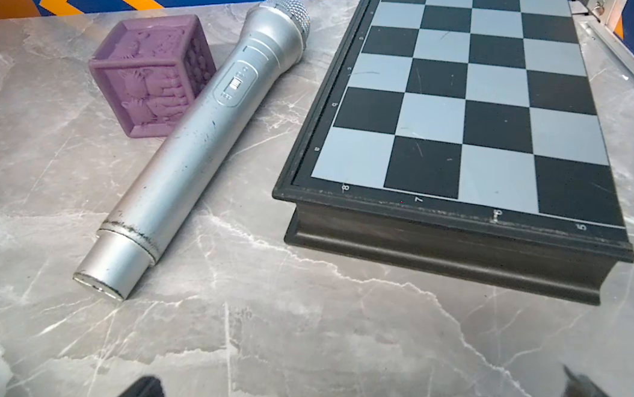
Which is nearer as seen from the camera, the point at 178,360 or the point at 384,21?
the point at 178,360

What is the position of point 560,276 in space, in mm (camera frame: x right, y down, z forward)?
(117, 34, 184)

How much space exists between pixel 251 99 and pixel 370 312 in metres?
0.148

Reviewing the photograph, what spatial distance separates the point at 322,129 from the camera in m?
0.221

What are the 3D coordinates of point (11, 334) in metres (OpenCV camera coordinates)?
(-0.142, 0.059, 0.213)

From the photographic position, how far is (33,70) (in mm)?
360

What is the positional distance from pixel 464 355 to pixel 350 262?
2.67 inches

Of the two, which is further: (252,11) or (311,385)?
(252,11)

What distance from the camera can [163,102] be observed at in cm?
27.0

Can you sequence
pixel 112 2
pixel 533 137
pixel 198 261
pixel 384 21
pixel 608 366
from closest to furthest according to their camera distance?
pixel 608 366
pixel 533 137
pixel 198 261
pixel 384 21
pixel 112 2

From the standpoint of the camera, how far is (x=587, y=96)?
21.4 centimetres

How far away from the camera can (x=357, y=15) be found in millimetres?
293

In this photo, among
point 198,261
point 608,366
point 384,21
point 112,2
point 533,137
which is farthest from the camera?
point 112,2

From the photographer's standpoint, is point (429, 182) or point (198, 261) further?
point (198, 261)

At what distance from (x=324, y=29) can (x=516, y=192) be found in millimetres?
245

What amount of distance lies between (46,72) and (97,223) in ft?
0.602

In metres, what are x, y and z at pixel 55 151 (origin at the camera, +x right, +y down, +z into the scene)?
(-0.175, -0.031, 0.293)

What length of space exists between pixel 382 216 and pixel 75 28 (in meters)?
0.374

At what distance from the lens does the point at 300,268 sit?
0.214 m

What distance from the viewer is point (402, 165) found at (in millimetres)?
198

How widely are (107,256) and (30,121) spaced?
17.9cm

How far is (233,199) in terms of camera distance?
0.813ft

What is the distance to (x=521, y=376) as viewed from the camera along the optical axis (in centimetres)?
16.9
